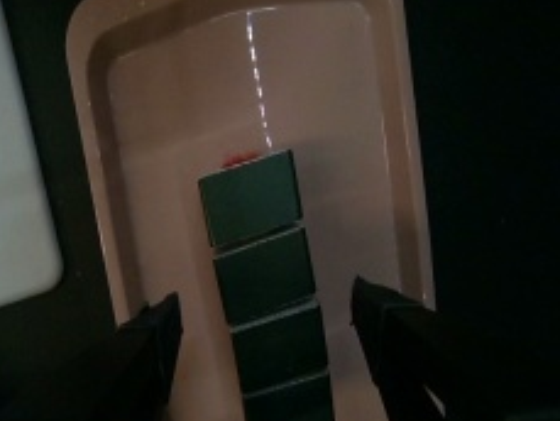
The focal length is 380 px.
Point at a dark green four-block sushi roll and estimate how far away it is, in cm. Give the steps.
Pixel: (265, 304)
Edge pixels: (224, 312), (313, 296)
Size in pixels = √((313 − 224)² + (312 − 296)²) = 90 px
True size ≈ 3.5 cm
Distance from the camera = focal length × true size / size in pixels = 380 × 3.5 / 90 = 14.8 cm
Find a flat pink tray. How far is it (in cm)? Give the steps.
Pixel: (130, 96)
Edge pixels: (108, 276), (429, 241)
Size in pixels = √((429 − 108)² + (276 − 241)²) = 323 px
True size ≈ 15.4 cm
Distance from the camera = focal length × true size / size in pixels = 380 × 15.4 / 323 = 18.1 cm
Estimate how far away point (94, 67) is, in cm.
16.8
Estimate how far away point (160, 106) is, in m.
0.176
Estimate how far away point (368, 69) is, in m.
0.186
